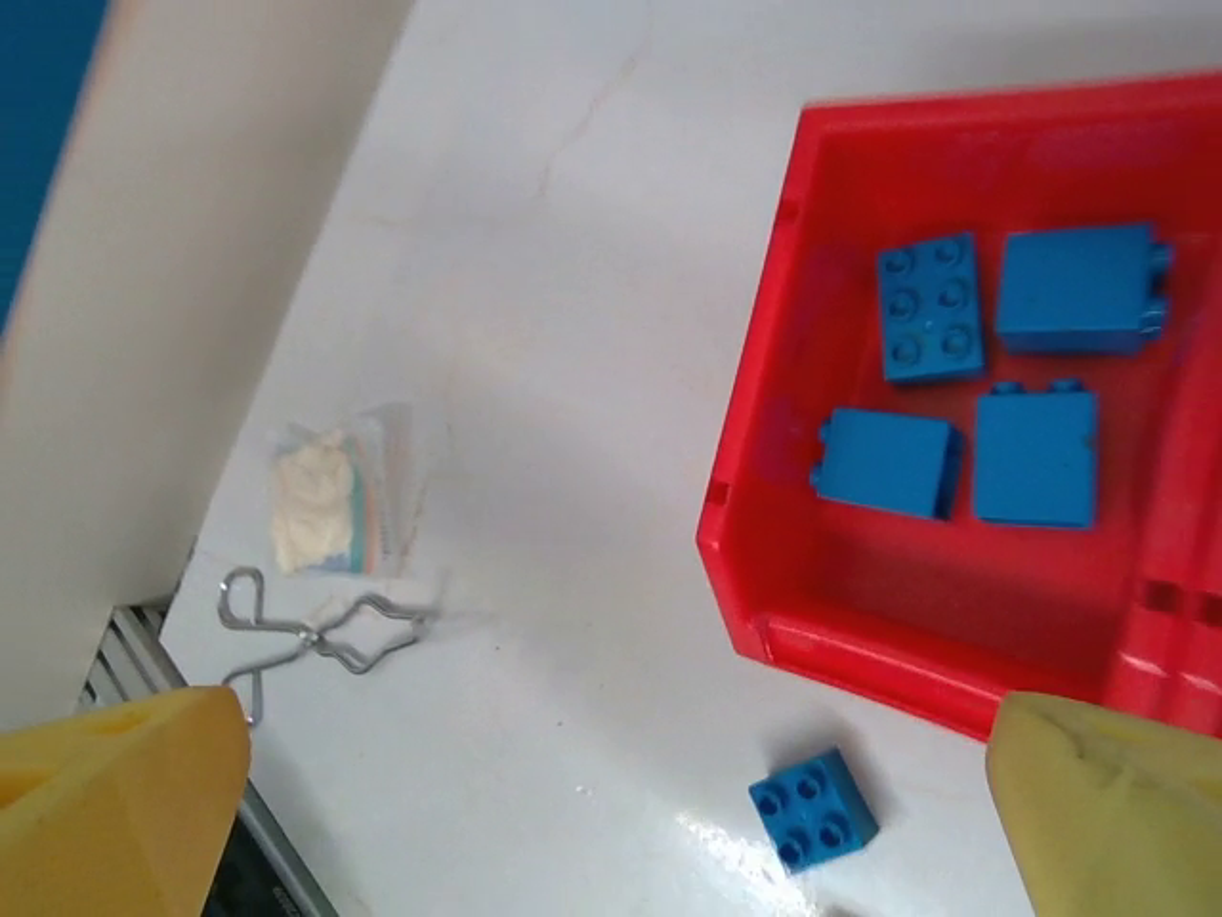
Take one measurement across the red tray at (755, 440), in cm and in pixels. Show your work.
Real size ≈ 18.1 cm
Opposite edges: (959, 96), (959, 732)
Size in pixels = 732 - 96 = 636 px
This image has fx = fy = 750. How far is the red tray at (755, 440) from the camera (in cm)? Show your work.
Depth = focal length · real size / size in pixels = 750 · 18.1 / 636 = 21.3 cm
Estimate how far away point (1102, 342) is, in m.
0.23
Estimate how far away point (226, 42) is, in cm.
49.1
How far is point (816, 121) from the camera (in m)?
0.23
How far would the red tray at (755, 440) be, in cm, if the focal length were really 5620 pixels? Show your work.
Depth = focal length · real size / size in pixels = 5620 · 18.1 / 636 = 159.9 cm
